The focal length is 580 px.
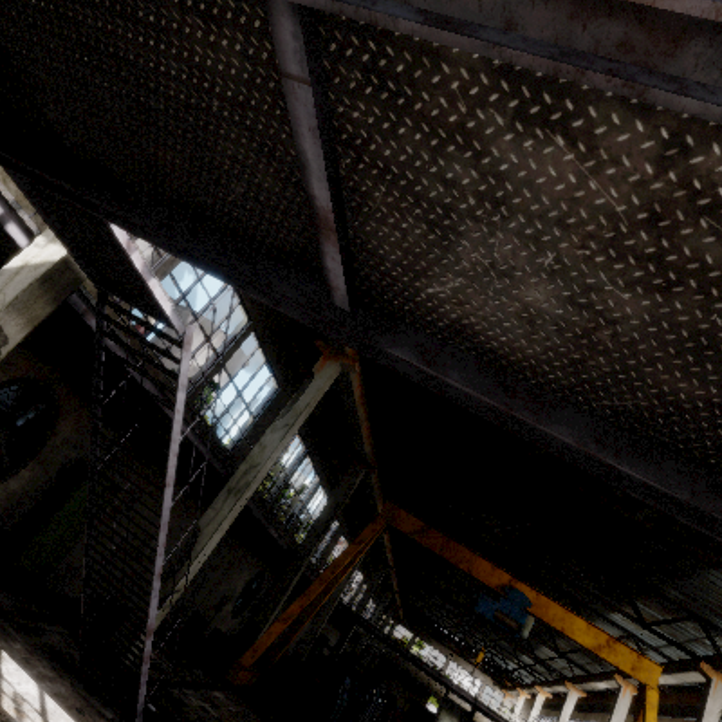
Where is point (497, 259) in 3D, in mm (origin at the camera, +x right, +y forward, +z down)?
(540, 2241, -414)

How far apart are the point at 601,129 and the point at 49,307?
6117 mm

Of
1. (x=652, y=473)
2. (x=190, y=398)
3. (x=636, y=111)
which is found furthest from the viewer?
(x=190, y=398)

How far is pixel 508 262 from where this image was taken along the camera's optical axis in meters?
2.22

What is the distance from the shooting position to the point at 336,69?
6.23ft

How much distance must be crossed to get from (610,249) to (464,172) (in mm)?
559

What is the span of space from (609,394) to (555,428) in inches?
12.5

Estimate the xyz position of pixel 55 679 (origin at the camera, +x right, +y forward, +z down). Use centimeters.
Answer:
(-448, 917, 459)

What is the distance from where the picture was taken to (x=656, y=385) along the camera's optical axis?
7.64ft

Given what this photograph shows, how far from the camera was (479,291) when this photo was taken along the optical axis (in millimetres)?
2485

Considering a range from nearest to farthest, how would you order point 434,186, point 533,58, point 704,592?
point 533,58 → point 434,186 → point 704,592

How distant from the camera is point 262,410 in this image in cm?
1909

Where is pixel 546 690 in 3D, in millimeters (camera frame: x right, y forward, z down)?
(12824, 42444, 22365)

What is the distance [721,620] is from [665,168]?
885 inches

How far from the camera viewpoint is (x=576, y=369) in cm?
255

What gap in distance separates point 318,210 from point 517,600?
18789 mm

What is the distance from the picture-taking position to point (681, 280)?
182 centimetres

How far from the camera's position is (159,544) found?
24.8ft

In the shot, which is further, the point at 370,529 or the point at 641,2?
the point at 370,529

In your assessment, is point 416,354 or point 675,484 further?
point 416,354

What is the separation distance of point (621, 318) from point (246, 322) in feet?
46.8

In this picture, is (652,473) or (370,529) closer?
(652,473)

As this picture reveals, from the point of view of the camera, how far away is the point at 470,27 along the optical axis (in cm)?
136
